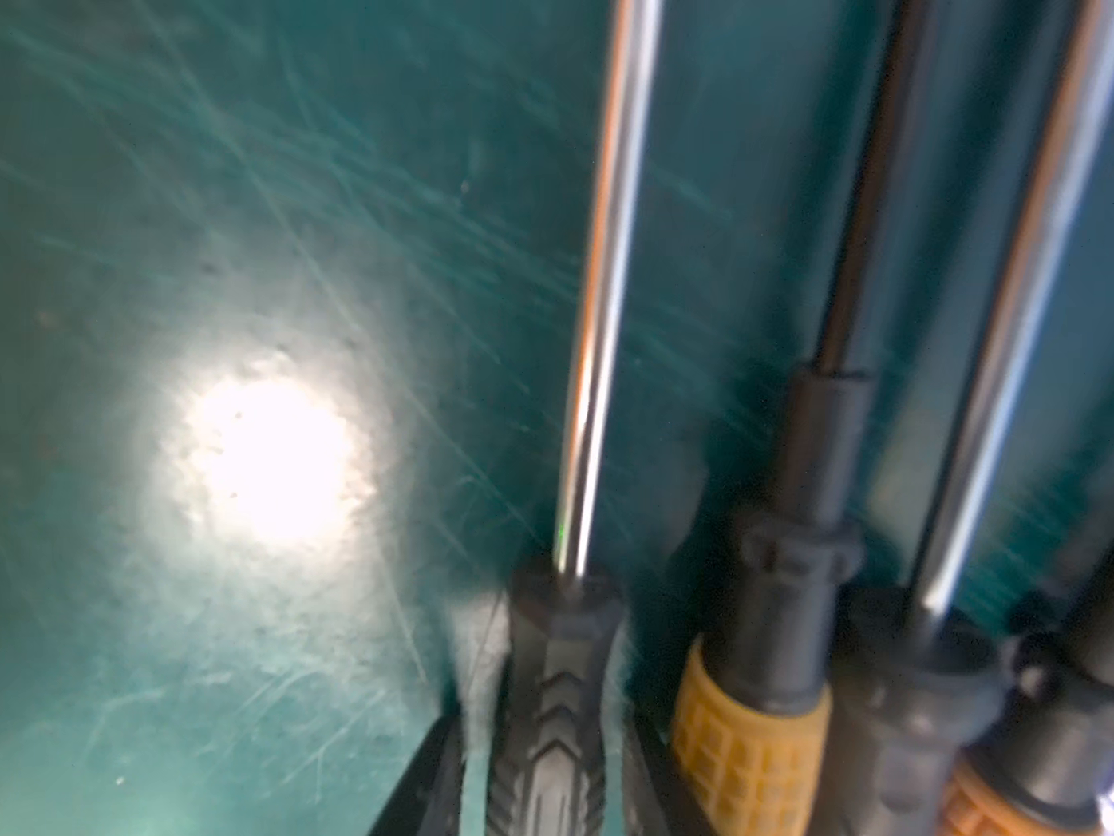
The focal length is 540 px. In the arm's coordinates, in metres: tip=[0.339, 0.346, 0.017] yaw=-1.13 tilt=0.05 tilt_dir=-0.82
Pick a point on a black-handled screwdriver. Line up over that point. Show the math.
Black-handled screwdriver: at (549, 704)
Spot straight below the gripper: (530, 773)
Offset right in the picture ≈ 0.002 m
Offset up in the picture ≈ 0.027 m
Picture right, in the arm's axes = (cos(yaw), sin(yaw)) = (cos(-1.13), sin(-1.13)) = (0.427, -0.904)
Picture up, in the arm's axes = (-sin(yaw), cos(yaw)) = (0.904, 0.427)
Move = offset right × picture right + offset up × picture up = 0.002 × (0.427, -0.904) + 0.027 × (0.904, 0.427) = (0.025, 0.010) m
Target = tip + move = (0.339, 0.346) + (0.025, 0.010) = (0.364, 0.356) m
Distance to move = √(0.025² + 0.010²) = 0.027 m
Already lined up (within 0.02 m)? 0.027 ≥ 0.02, so no
